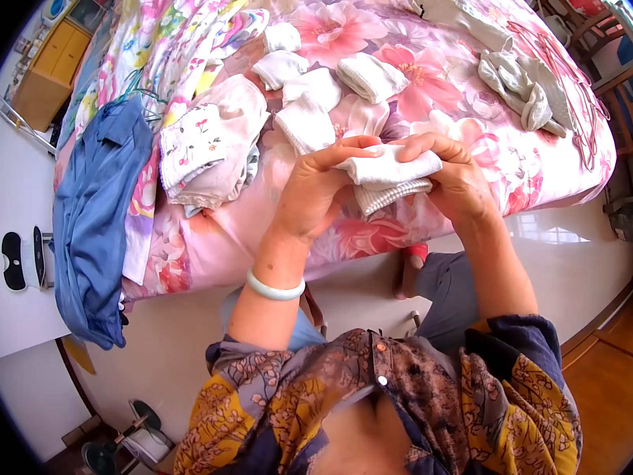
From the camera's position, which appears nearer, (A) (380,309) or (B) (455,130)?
(B) (455,130)

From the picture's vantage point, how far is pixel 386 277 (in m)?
0.806

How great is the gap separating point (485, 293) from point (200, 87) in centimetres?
58.1

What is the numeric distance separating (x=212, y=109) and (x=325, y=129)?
17.4 centimetres

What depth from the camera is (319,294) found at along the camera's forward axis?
861 mm

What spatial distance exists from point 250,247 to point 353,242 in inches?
5.66

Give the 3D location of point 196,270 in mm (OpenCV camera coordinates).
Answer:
(-195, 55, 359)

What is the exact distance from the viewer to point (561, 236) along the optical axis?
5.131 feet

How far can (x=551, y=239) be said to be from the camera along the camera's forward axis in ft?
5.305

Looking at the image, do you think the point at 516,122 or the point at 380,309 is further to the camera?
the point at 380,309

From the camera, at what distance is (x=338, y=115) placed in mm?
328

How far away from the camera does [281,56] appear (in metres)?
0.318

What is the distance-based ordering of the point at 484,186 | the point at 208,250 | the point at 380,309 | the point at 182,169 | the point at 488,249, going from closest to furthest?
the point at 484,186 < the point at 488,249 < the point at 182,169 < the point at 208,250 < the point at 380,309

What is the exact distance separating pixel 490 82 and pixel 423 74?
122mm

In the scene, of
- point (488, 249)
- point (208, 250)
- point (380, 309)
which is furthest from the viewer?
point (380, 309)

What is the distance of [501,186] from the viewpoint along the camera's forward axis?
27.7 centimetres

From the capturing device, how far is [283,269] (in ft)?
0.934

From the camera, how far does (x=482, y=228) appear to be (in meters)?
0.232

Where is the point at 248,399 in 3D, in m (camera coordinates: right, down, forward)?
(-0.077, 0.175, 0.214)

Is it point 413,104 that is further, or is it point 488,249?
point 413,104

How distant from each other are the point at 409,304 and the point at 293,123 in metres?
0.714

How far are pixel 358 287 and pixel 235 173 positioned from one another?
639mm

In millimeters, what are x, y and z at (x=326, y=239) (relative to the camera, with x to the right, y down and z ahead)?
(14, 3, 330)
